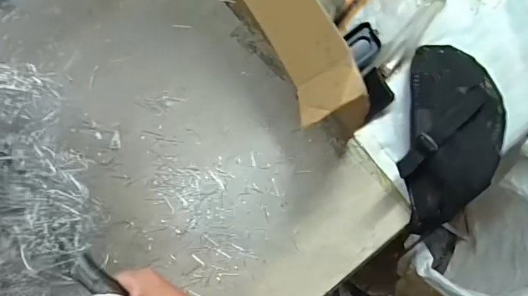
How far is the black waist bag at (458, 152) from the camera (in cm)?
59.7
